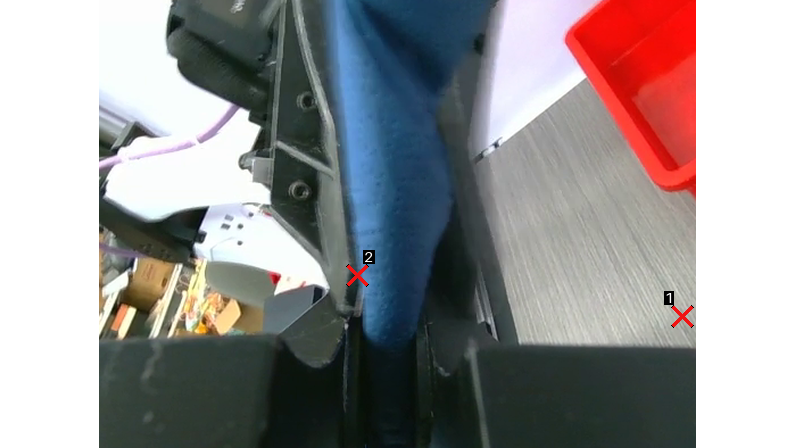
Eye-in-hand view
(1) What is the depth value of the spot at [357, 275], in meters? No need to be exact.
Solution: Around 0.09 m.
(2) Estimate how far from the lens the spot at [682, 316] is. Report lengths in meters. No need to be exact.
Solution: Around 0.38 m.
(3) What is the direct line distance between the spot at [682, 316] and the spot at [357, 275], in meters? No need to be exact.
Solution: Around 0.39 m.
